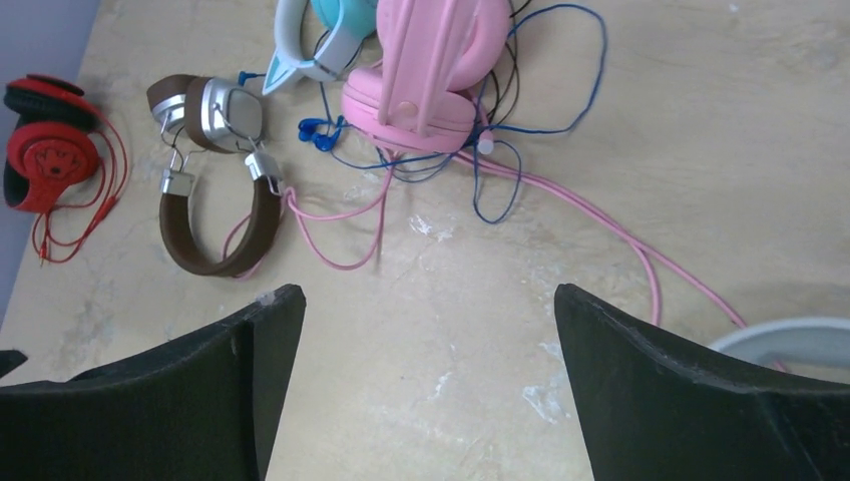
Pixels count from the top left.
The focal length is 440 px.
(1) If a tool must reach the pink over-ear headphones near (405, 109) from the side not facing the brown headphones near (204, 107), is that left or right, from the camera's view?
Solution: Right
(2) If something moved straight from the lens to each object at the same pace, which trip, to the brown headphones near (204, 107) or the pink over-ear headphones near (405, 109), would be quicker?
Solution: The pink over-ear headphones
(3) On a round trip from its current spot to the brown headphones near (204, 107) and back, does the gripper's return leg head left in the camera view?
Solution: No
